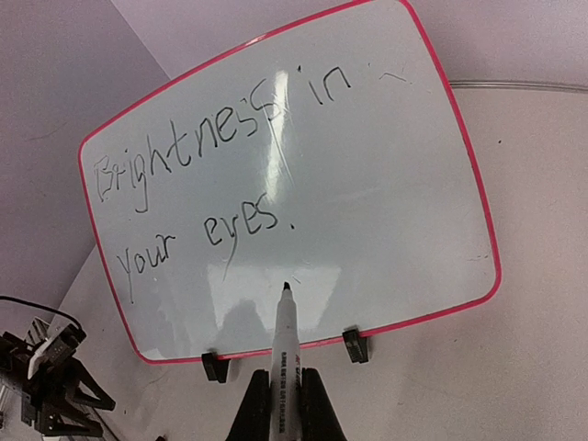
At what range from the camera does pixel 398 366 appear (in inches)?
10.56

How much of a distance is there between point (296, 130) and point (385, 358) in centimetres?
23.2

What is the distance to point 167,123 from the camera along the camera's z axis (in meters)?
0.30

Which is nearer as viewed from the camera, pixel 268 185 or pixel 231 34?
pixel 268 185

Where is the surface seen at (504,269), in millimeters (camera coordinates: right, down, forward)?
(223, 49, 270)

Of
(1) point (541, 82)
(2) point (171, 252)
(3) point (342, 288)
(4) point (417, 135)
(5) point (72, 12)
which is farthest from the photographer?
(5) point (72, 12)

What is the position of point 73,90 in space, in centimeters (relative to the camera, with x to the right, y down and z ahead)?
(-54.0, -33.0, 62.5)

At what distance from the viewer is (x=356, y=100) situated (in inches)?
10.16

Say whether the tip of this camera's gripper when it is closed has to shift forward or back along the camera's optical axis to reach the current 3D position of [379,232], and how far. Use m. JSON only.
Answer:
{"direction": "forward", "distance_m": 0.171}

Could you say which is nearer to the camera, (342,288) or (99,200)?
(342,288)

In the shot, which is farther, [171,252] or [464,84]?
[464,84]

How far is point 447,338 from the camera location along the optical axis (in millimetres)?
261

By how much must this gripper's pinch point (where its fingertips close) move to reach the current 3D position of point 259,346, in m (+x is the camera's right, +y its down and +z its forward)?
(-0.030, 0.076, 0.210)

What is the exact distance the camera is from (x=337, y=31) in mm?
253

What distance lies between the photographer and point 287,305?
132mm

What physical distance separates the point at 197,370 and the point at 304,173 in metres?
0.28

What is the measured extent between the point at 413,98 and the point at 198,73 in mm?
209

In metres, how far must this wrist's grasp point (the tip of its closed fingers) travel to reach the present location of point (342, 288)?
0.19

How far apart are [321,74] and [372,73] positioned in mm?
46

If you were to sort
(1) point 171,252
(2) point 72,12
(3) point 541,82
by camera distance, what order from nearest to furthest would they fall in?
1. (1) point 171,252
2. (3) point 541,82
3. (2) point 72,12

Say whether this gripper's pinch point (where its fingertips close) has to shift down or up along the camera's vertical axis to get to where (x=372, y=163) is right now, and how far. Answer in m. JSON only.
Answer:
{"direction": "up", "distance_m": 0.101}

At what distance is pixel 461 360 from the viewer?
24.2cm

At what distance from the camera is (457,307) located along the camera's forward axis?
0.25 m

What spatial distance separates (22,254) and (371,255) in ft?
2.47

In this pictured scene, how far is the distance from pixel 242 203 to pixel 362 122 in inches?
5.18

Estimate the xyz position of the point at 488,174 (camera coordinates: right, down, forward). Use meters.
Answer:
(0.253, -0.060, 0.341)

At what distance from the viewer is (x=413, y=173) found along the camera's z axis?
253 millimetres
